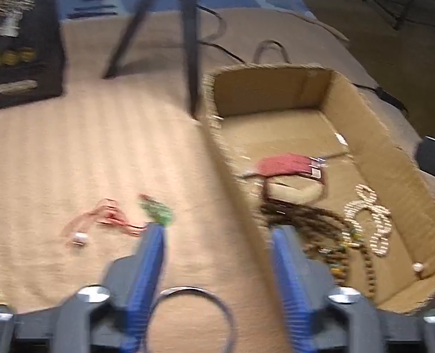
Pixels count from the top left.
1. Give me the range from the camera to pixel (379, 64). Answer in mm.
Somewhere near 1197 millimetres.
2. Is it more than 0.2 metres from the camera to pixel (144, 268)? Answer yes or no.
no
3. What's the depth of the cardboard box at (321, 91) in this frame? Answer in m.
0.370 metres, roughly.
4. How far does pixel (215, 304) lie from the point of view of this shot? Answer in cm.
I'd say 24.0 centimetres.
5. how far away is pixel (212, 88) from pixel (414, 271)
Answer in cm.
Somewhere around 27.6 centimetres.
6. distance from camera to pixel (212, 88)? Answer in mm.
Its depth is about 312 millimetres.
